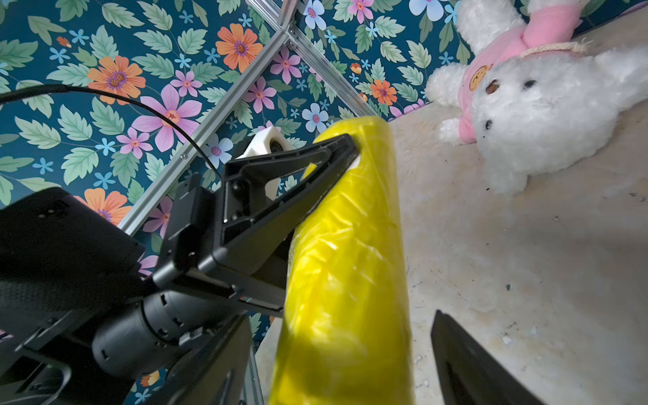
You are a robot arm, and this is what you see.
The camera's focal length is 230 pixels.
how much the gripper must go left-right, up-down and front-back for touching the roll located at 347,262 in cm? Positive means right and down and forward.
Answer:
[0.0, -2.4, 1.0]
